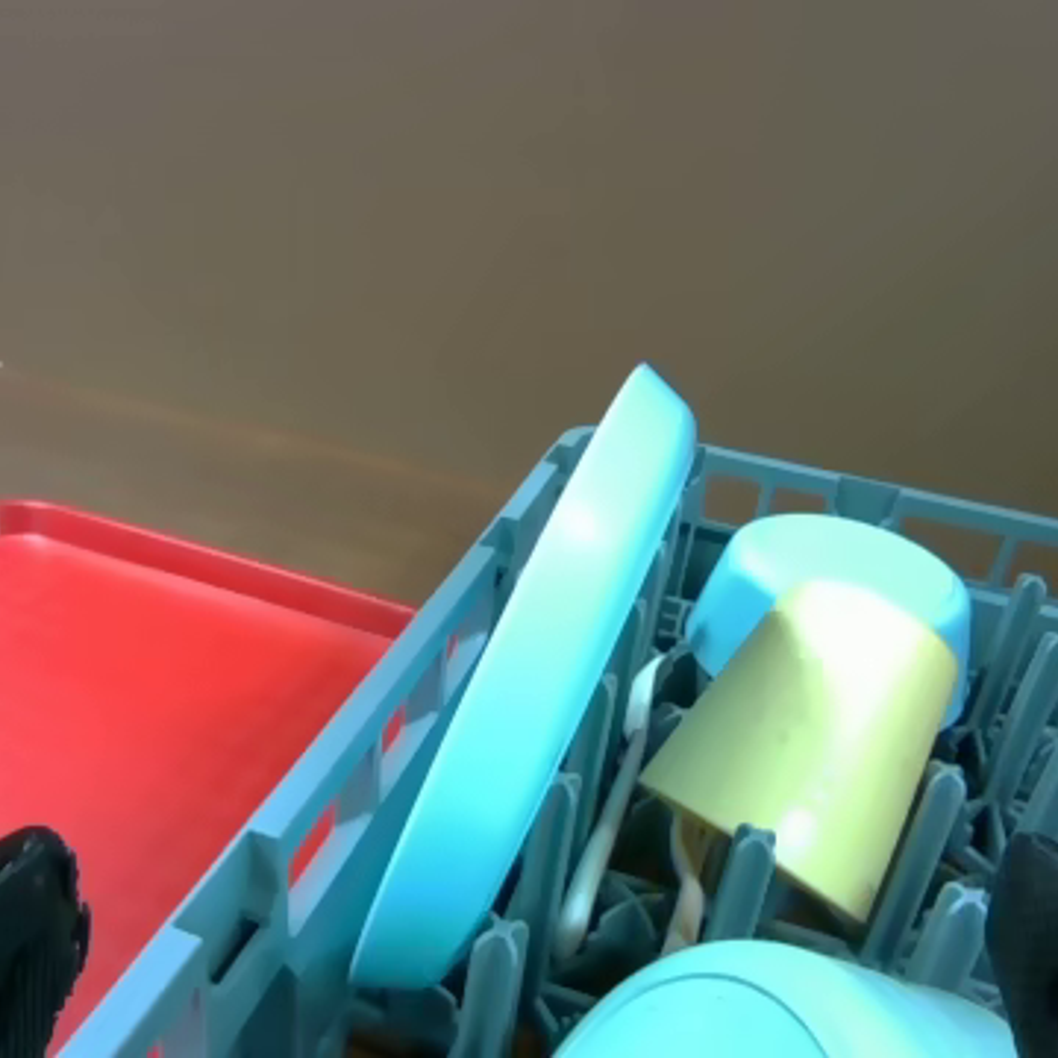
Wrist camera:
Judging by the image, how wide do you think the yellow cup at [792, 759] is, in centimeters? 6.1
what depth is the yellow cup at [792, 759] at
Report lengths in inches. 10.2
